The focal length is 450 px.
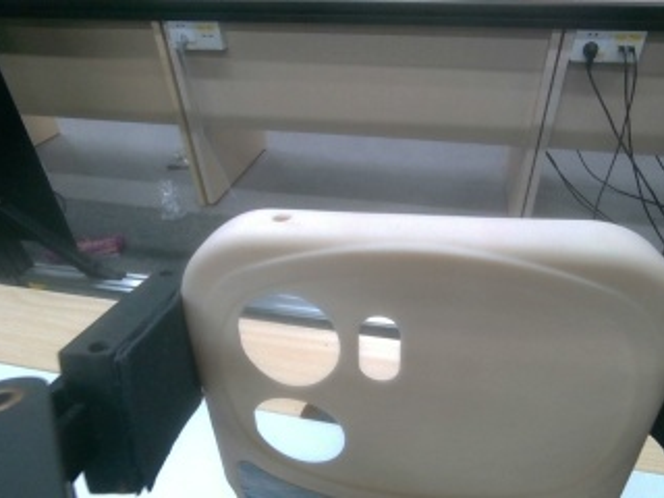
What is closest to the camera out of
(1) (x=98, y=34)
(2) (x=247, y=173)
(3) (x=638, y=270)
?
(3) (x=638, y=270)

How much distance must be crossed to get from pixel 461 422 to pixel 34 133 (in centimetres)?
279.5

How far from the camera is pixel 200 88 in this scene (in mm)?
1547

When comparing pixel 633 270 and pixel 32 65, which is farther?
pixel 32 65

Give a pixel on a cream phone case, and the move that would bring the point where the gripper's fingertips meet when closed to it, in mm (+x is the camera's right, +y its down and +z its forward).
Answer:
[501, 312], offset (9, 3, -45)

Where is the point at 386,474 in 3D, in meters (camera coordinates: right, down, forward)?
(0.010, 0.042, 0.084)

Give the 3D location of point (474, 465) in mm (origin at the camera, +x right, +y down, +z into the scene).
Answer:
(25, 39, 79)

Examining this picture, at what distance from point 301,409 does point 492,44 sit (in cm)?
126.1

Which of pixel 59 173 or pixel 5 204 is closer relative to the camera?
pixel 5 204

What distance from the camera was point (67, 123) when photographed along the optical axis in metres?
2.530

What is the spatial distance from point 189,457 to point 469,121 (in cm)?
135.2

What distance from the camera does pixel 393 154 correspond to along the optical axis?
7.034ft

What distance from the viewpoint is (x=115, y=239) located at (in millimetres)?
1618

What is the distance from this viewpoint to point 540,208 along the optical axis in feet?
5.565

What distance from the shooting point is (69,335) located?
0.412 m

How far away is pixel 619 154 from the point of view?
1.405 meters

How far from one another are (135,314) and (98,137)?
269.6 cm

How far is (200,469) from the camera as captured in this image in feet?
0.941
